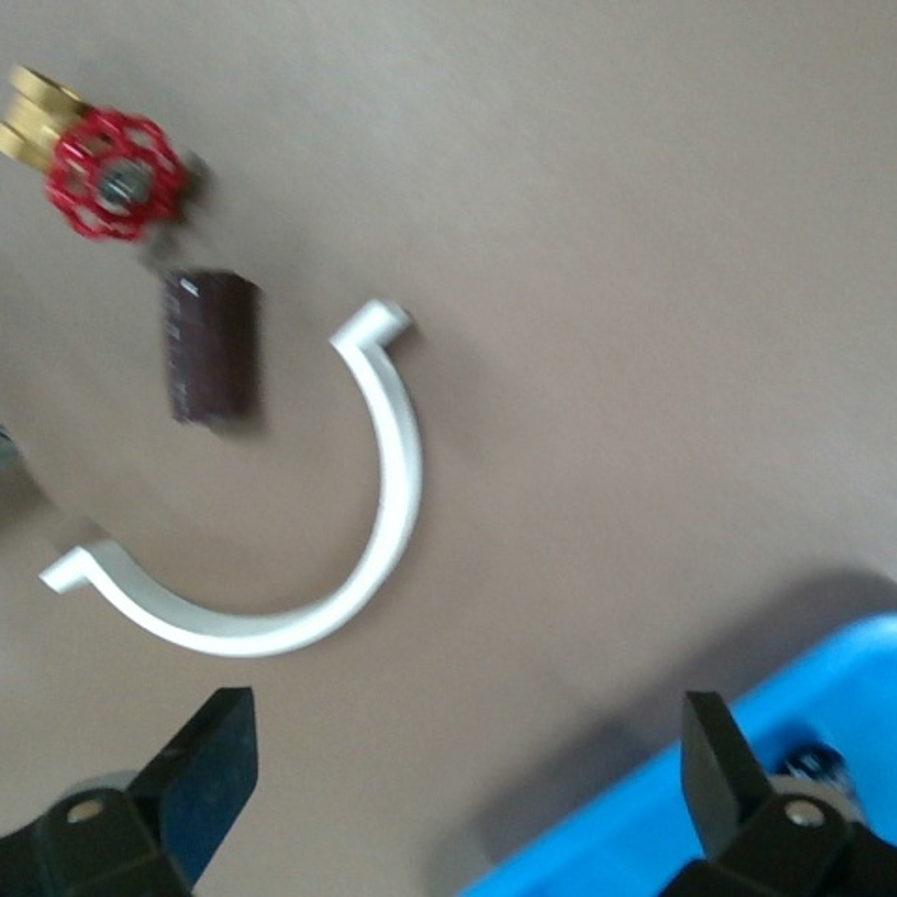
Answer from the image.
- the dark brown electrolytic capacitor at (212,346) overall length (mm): 63
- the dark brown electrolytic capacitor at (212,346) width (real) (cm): 3.7
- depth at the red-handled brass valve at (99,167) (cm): 26.5
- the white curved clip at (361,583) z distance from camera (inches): 11.7
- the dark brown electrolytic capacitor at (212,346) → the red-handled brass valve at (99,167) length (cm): 7.5
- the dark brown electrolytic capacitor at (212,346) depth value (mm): 292
